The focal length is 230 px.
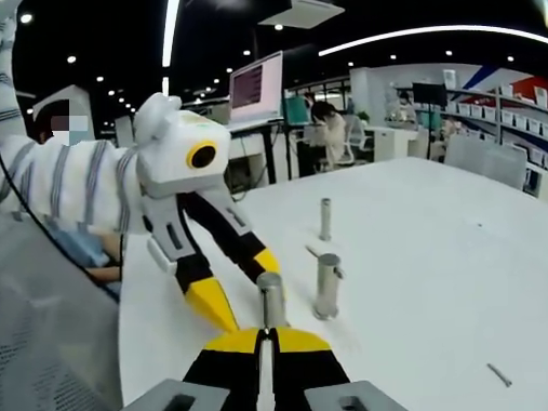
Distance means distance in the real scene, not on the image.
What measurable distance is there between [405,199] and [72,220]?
0.589 m

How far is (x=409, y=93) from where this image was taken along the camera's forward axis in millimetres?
3926

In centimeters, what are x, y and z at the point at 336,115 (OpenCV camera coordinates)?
(64.6, -93.4, 217.6)

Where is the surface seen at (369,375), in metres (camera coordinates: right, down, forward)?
(0.077, 0.129, 0.130)

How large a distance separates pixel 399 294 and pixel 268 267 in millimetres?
149

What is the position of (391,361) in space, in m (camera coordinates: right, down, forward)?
(0.100, 0.124, 0.137)

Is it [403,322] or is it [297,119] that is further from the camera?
[297,119]

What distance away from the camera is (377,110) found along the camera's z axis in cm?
486.5

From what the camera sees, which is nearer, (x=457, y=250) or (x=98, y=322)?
(x=98, y=322)

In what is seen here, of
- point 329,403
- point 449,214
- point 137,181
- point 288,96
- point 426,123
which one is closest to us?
point 329,403

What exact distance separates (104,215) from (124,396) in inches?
7.20

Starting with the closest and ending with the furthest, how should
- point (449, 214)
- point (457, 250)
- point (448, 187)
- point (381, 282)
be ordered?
point (381, 282) < point (457, 250) < point (449, 214) < point (448, 187)

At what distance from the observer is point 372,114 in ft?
16.375

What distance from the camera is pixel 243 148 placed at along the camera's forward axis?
1947mm

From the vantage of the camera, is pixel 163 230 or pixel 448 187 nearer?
pixel 163 230

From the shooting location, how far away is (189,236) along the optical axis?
17.0cm

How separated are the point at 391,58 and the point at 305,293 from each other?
6.103m

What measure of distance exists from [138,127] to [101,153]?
8.3 cm

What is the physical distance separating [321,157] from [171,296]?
233.0 cm

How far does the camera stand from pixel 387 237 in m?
0.322

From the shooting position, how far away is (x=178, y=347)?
0.555 feet

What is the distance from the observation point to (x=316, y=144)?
2311mm

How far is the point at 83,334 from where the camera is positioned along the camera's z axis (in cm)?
14.4
